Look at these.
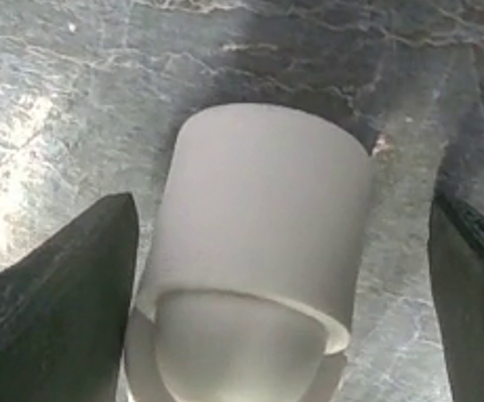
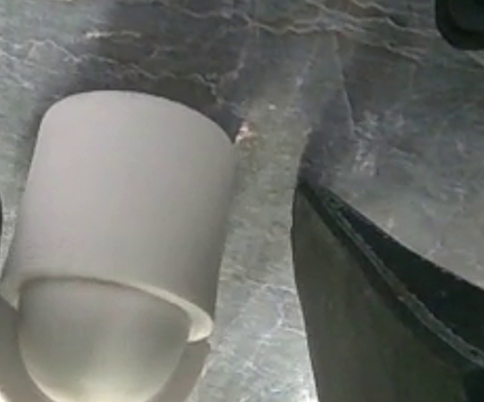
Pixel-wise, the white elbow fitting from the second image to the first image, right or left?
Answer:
right
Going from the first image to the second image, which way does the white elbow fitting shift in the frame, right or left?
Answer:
left
